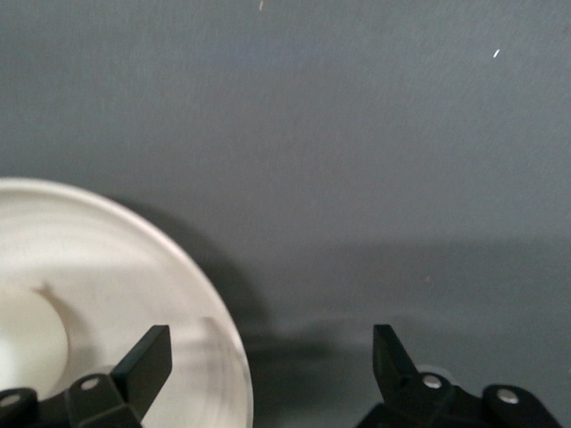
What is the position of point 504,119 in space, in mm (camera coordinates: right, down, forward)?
(104, -46, 165)

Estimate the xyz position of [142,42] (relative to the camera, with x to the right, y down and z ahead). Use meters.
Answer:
(-0.070, -0.083, 0.164)

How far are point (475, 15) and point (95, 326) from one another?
24.0 cm

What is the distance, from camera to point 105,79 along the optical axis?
0.167 m

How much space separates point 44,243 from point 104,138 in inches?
2.36

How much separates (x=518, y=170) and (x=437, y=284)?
69 millimetres

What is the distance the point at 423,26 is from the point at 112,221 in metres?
0.172

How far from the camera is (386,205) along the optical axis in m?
0.172

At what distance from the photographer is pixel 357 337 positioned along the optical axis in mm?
182

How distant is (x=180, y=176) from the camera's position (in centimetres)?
17.3

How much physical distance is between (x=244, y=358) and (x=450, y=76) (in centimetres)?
16.7

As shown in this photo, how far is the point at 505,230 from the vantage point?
0.172 metres

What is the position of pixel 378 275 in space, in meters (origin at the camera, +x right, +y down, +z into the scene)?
(0.047, 0.031, 0.177)

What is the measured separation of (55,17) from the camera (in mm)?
163

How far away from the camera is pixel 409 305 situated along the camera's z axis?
0.586ft

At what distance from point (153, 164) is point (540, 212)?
0.194 m

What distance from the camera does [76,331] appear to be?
177 mm

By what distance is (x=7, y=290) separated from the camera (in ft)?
0.570
